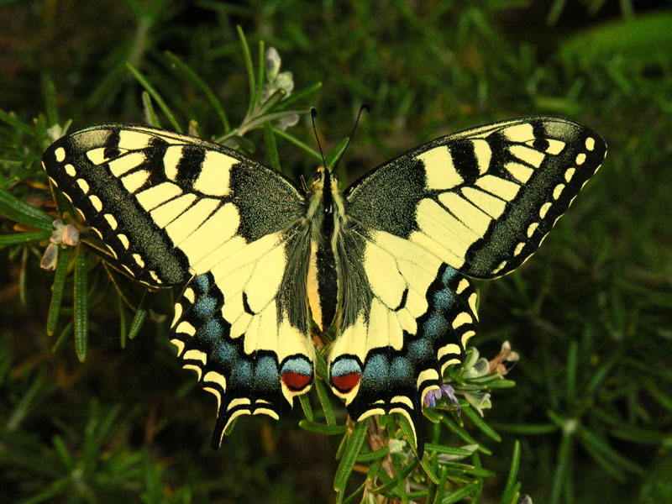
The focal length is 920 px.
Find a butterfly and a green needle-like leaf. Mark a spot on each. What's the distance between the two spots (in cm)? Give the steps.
Butterfly: at (324, 254), depth: about 13.4 cm
Green needle-like leaf: at (81, 304), depth: about 11.8 cm
Difference across the image: about 3.2 cm
Depth difference = 13.4 - 11.8 = 1.6 cm
Straight-line distance = sqrt(difference across the image^2 + depth difference^2) = sqrt(3.2^2 + 1.6^2) = 3.6 cm
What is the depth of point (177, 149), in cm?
12.2
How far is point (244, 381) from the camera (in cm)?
12.2
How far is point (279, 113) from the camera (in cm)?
13.3
